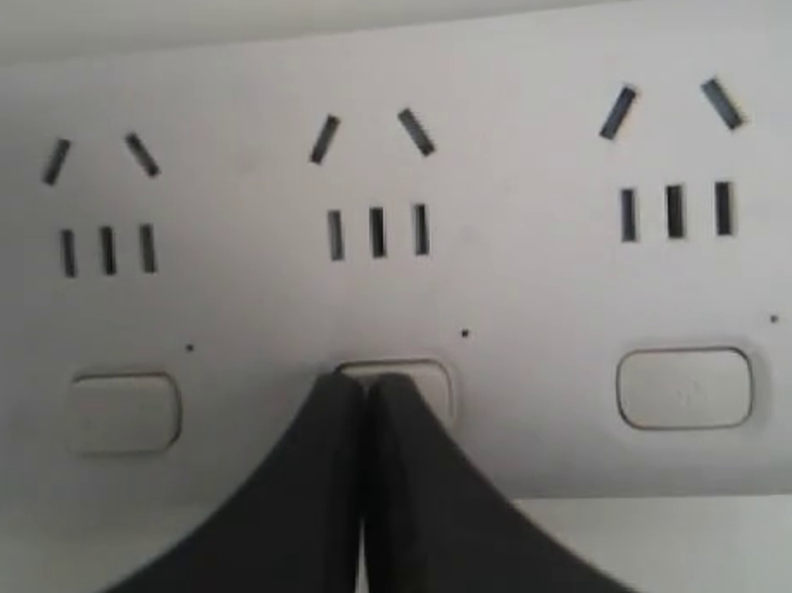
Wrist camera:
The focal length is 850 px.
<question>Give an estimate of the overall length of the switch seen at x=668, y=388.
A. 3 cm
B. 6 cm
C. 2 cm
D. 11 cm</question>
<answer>C.</answer>
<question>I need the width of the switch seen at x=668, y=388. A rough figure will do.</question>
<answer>1 cm</answer>
